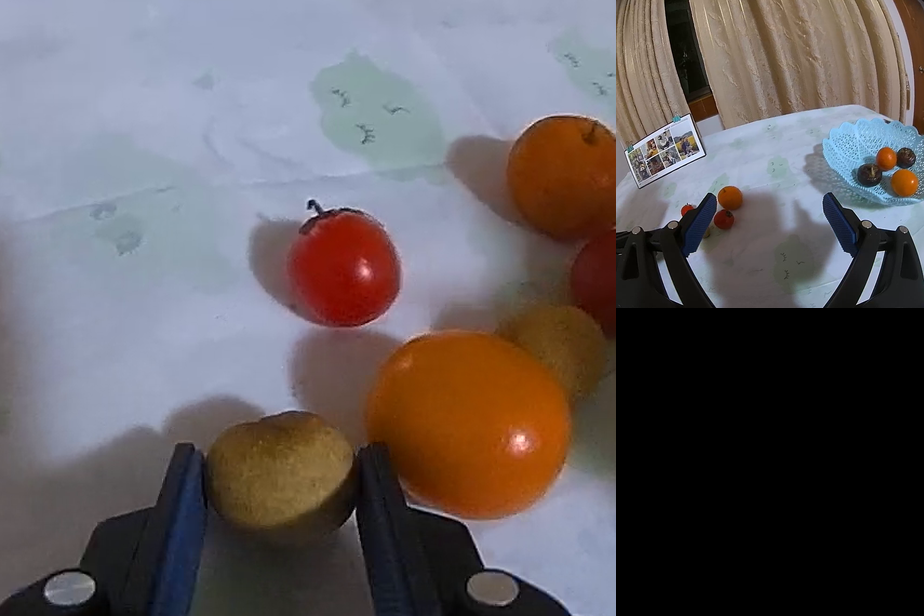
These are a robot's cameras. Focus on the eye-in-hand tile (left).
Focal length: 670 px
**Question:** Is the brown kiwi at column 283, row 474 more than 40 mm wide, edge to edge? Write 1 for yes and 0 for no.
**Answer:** 0

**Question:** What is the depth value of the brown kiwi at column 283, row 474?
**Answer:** approximately 110 mm

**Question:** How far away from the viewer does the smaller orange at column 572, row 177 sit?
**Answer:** approximately 174 mm

